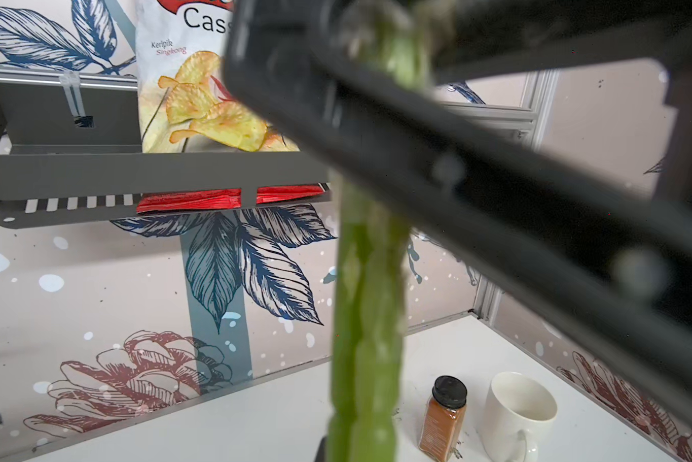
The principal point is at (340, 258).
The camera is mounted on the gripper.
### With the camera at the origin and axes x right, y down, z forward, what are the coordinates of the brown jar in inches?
(5.5, 6.6, 17.3)

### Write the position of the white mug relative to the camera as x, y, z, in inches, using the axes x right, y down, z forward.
(8.6, 7.8, 16.7)

